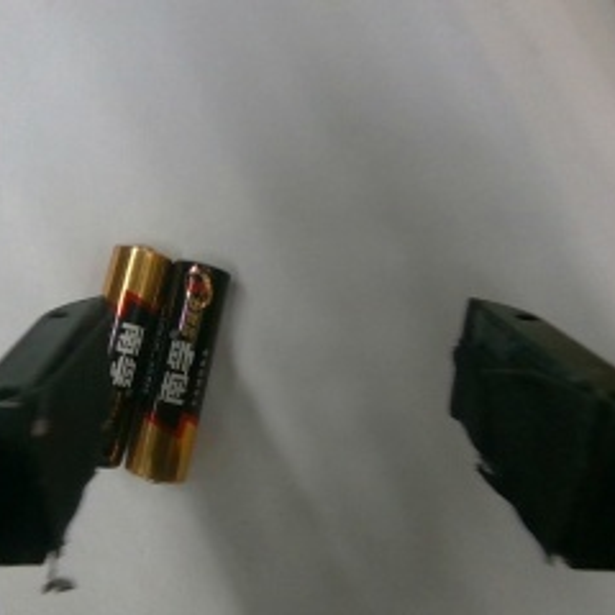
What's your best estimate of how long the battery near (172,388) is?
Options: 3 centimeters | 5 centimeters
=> 5 centimeters
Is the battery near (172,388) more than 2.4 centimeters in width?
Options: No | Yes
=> No
